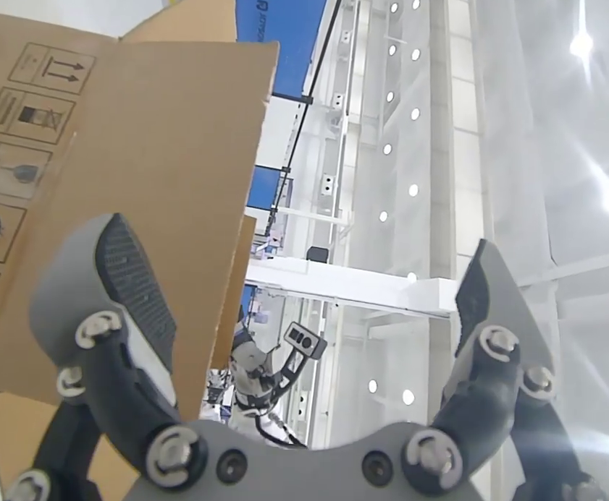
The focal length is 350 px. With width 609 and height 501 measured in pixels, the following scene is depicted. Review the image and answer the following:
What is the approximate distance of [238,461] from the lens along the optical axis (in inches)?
2.52

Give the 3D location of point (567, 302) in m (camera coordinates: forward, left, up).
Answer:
(4.063, -3.123, -0.628)

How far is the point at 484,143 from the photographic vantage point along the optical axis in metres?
5.358

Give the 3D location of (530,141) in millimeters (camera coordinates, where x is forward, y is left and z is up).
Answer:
(4571, -3101, 1497)

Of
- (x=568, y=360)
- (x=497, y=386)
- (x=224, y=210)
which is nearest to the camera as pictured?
(x=497, y=386)

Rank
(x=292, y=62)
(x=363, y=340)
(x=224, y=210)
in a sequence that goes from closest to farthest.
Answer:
(x=224, y=210)
(x=292, y=62)
(x=363, y=340)

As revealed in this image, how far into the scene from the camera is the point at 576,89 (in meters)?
3.955

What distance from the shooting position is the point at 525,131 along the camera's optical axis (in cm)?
465.8

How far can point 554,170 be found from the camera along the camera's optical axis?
166.37 inches

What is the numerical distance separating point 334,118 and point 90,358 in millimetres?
7626

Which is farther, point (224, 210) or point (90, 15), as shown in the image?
point (90, 15)

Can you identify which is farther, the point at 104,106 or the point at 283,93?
the point at 283,93

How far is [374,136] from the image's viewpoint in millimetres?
7366

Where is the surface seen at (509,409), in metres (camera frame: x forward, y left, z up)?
(0.073, -0.043, -0.034)

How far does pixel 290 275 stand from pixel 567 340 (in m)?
4.032

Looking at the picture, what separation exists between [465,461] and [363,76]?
8.396m

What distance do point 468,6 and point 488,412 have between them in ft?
24.762

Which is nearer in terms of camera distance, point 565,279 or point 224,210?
point 224,210

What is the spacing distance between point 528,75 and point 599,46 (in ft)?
3.321

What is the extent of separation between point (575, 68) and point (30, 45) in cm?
555.7

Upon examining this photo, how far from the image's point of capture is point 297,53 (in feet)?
8.589

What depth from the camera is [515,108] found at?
190.05 inches

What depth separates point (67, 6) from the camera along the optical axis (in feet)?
4.090
